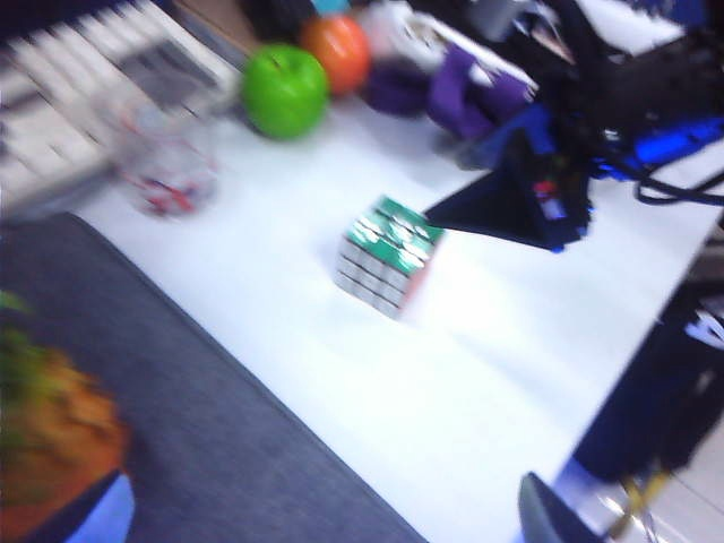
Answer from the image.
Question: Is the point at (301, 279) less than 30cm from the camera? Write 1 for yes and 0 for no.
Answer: 0

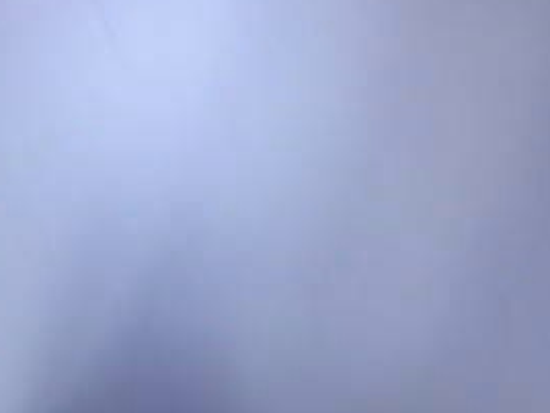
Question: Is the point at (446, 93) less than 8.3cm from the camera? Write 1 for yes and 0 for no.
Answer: 0

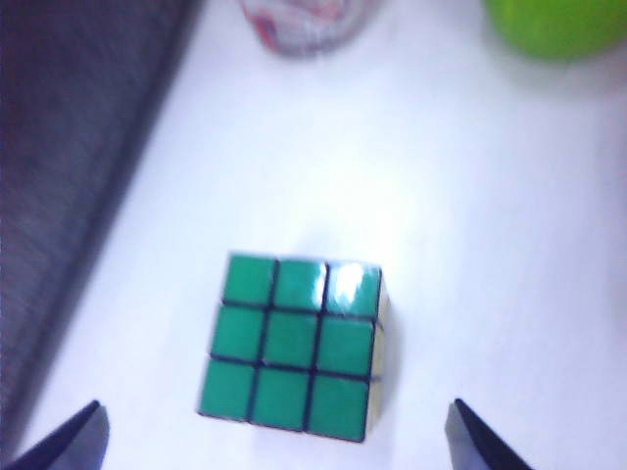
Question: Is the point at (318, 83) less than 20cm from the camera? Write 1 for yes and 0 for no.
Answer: 0

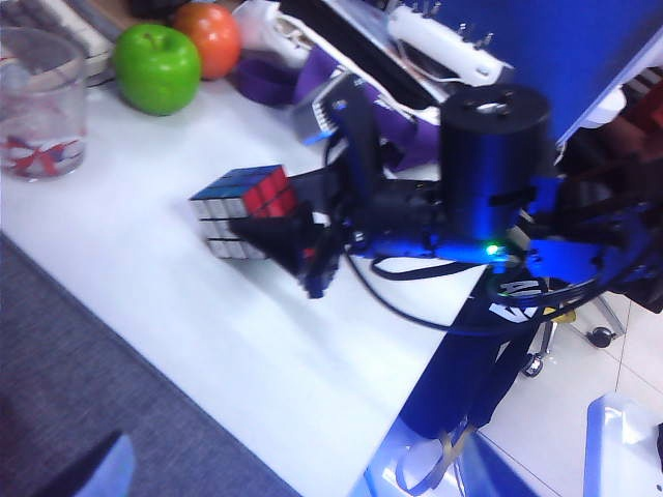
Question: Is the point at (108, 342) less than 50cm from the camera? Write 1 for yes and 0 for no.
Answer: 1

